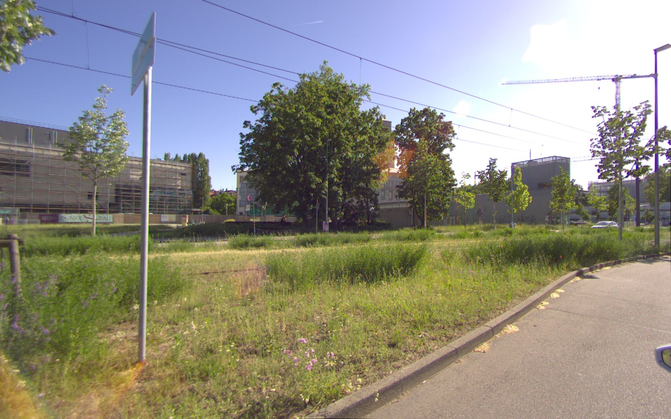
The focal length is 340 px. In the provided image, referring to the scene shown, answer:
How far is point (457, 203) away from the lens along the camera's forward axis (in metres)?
55.6

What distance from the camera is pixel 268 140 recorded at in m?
31.7

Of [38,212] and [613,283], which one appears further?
[38,212]

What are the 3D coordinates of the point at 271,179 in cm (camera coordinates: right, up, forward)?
(-593, 282, 3073)

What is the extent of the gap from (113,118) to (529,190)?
2612 inches

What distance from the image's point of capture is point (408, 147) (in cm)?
4433

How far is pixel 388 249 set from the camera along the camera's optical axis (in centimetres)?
818

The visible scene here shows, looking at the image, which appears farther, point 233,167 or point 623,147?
point 233,167

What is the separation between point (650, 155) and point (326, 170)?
22.9 m

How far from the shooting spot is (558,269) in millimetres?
8738

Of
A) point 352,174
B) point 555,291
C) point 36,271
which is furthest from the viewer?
point 352,174

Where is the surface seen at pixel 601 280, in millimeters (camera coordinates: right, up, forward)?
(6119, -1536, 7978)

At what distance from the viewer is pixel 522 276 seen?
7.64 m

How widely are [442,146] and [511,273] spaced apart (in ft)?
127

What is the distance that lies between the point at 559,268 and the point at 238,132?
27.7m

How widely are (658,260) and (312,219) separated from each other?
25347 millimetres

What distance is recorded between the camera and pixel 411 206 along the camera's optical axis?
52900 millimetres

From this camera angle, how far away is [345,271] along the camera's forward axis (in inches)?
298

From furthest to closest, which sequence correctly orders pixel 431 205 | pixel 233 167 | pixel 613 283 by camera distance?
pixel 431 205
pixel 233 167
pixel 613 283

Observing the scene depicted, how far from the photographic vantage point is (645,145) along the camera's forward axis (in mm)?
13415

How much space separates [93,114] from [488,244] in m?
15.0

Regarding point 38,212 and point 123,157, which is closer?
point 123,157

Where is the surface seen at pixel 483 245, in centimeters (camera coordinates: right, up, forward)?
(445, -100, 1054)
